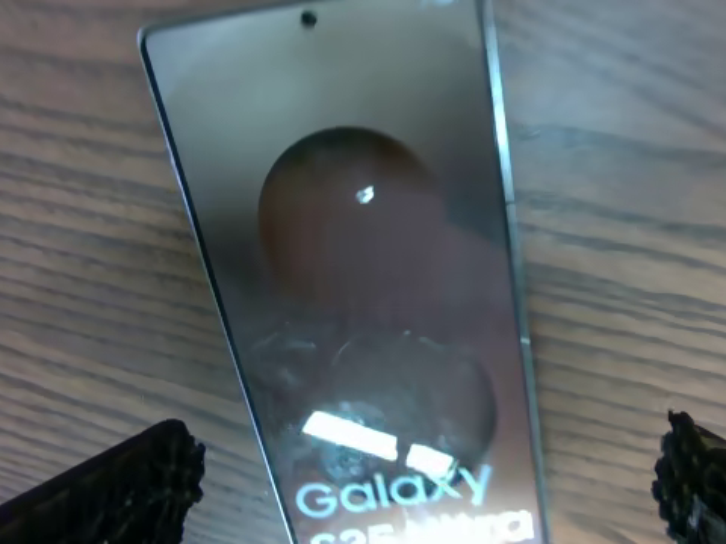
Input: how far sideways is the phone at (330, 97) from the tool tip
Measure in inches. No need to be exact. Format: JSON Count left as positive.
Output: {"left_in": 1}
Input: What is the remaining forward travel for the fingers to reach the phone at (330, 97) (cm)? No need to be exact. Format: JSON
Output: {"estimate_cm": 5}
